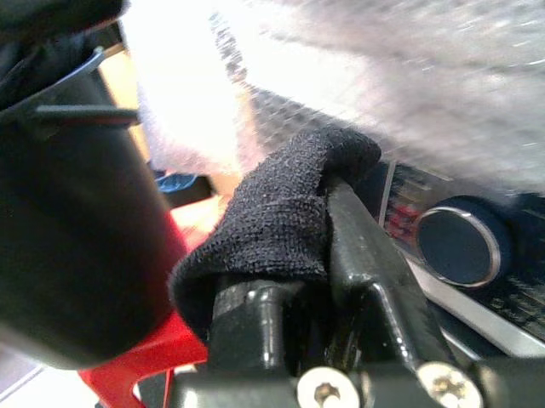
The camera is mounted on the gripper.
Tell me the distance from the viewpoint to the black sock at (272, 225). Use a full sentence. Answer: The distance between the lens and the black sock at (272, 225) is 0.060 meters.
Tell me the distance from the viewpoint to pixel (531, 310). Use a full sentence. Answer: The distance between the lens and pixel (531, 310) is 0.153 meters.
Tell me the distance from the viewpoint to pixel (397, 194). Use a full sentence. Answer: The distance between the lens and pixel (397, 194) is 0.183 meters.
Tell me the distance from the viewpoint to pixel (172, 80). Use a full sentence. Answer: The distance between the lens and pixel (172, 80) is 0.267 meters.
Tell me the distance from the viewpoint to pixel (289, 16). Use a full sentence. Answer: The distance between the lens and pixel (289, 16) is 0.167 meters.
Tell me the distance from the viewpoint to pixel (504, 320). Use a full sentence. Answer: The distance between the lens and pixel (504, 320) is 0.169 meters.
